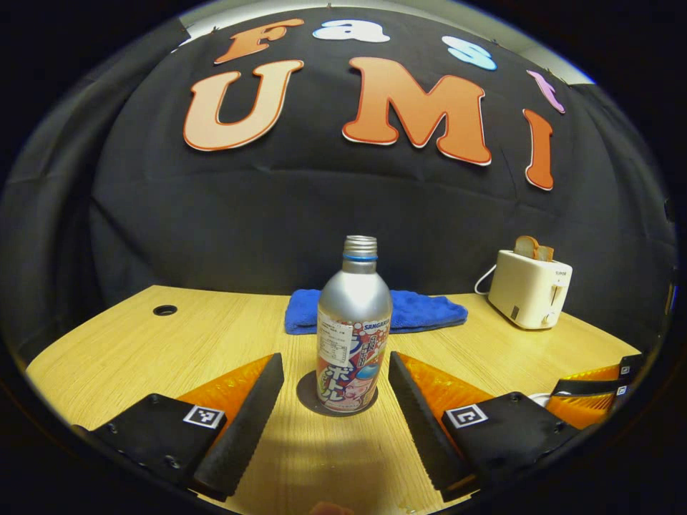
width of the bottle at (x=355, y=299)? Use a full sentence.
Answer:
For the bottle at (x=355, y=299), the width is 54 mm.
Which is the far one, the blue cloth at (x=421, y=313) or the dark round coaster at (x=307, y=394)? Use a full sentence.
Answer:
As for the blue cloth at (x=421, y=313) and the dark round coaster at (x=307, y=394), the farther away is the blue cloth.
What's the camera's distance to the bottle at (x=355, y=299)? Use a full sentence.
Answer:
The range from the camera to the bottle at (x=355, y=299) is 155 mm.
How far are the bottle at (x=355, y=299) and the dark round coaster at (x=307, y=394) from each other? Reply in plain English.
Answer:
Straight-line distance, the bottle at (x=355, y=299) to the dark round coaster at (x=307, y=394): 148 mm.
